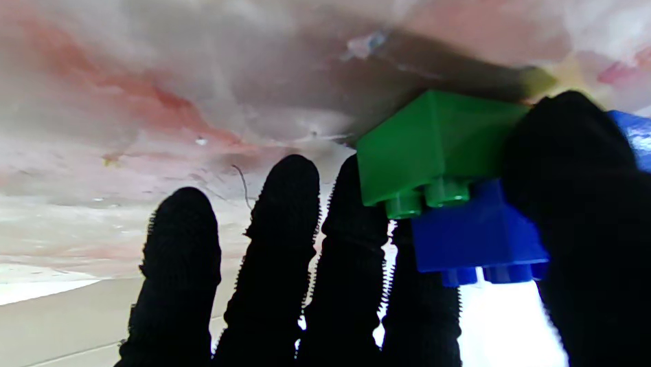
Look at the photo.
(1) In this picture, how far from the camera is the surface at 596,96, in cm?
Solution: about 9.9 cm
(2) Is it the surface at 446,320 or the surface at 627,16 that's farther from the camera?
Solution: the surface at 446,320
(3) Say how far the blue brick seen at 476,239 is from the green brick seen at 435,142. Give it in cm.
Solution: about 2.5 cm
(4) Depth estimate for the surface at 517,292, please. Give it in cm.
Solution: about 69.1 cm
